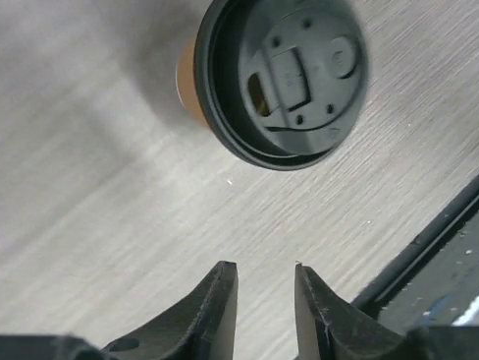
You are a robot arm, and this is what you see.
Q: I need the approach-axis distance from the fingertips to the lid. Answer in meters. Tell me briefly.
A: Looks like 0.073 meters.
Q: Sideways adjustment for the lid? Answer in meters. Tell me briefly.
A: Roughly 0.008 meters right.
